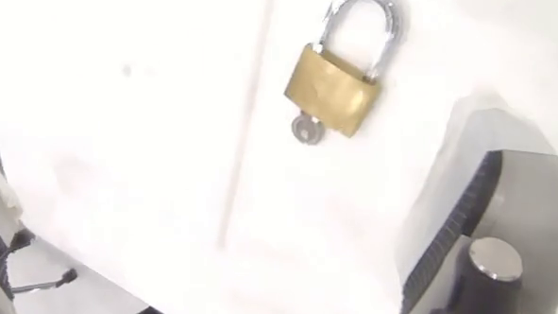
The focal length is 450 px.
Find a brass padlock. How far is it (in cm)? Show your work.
Location: (332, 93)
Opposite edges: (304, 48), (378, 80)
Size in the image = √((378 - 304)² + (80 - 48)²) = 81 px
Real size ≈ 4.2 cm
Distance = focal length · real size / size in the image = 450 · 4.2 / 81 = 23.3 cm
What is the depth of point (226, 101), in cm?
29.9
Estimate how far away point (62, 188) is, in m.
0.48
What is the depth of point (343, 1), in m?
0.23
